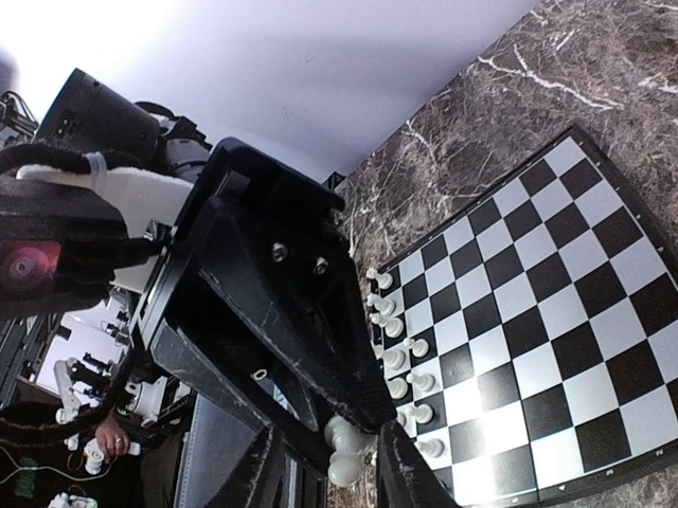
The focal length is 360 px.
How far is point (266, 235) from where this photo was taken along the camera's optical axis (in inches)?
4.68

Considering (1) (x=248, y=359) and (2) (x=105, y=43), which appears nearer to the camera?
(1) (x=248, y=359)

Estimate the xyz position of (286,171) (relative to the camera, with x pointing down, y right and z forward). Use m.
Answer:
(-0.031, -0.016, 0.135)

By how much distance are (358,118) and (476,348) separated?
47.6 cm

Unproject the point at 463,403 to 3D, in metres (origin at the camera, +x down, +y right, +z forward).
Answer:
(0.114, 0.103, 0.249)

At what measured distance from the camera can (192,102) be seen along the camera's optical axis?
60.9cm

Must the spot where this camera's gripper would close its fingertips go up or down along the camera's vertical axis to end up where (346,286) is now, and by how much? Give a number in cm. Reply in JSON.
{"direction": "up", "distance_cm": 4.0}

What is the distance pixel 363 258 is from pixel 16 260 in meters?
0.44

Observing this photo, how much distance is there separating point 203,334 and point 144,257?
3.6cm

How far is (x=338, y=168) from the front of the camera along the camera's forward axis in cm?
70.7

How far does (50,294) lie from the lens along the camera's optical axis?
0.09 m

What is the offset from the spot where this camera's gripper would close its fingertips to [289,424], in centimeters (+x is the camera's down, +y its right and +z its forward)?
(0.0, -1.2, 0.8)

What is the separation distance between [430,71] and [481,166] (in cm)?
25.4

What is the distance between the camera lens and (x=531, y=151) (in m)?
0.32

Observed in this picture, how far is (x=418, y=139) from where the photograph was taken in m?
0.51

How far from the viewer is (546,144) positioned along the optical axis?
0.29 meters

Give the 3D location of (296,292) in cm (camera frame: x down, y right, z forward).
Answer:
(1.3, -1.2, 12.9)

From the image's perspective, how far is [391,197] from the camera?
50.1 cm

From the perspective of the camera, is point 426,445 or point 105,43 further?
point 105,43

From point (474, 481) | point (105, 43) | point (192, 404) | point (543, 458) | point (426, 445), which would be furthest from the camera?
point (192, 404)

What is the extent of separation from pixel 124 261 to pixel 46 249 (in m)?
0.03

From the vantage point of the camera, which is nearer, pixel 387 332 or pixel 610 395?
pixel 610 395

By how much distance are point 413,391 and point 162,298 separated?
9.46 inches

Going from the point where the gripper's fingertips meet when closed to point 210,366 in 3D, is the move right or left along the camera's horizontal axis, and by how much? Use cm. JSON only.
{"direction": "left", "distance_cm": 3.9}

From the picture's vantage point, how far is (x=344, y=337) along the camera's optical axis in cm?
12.4

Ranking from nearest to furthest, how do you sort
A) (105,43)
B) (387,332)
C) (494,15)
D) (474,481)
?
(474,481), (387,332), (494,15), (105,43)

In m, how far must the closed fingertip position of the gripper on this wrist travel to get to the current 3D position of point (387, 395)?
0.02
